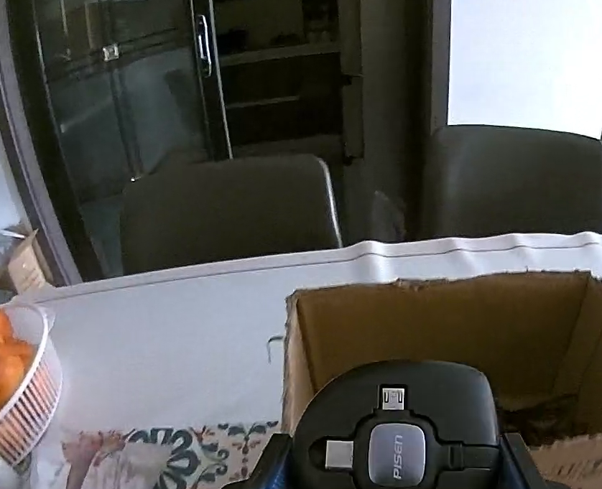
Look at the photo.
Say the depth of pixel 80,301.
Around 0.638 meters

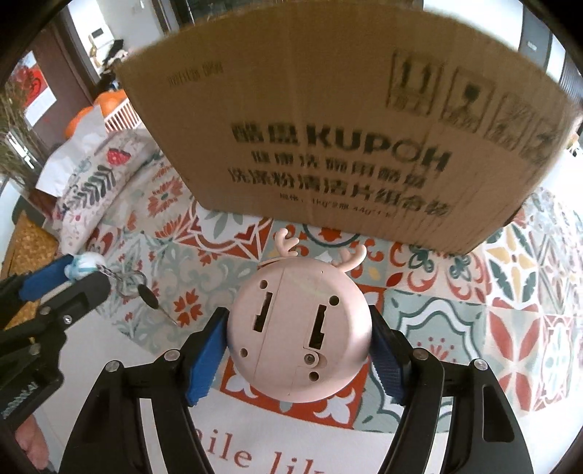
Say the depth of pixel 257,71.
Around 0.067 meters

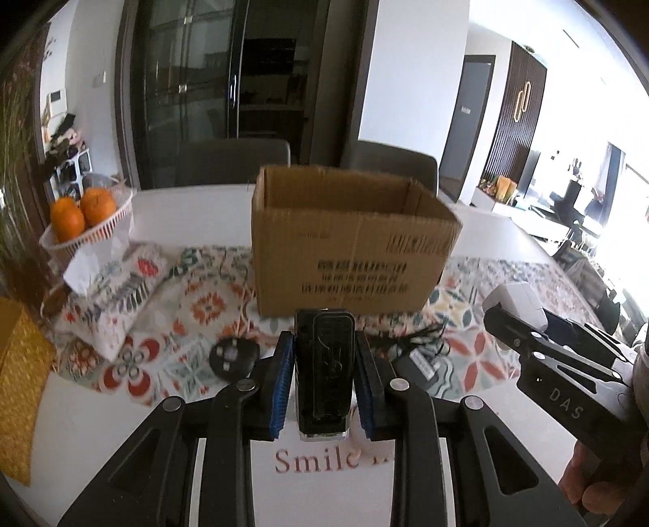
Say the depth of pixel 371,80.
Around 1.065 meters

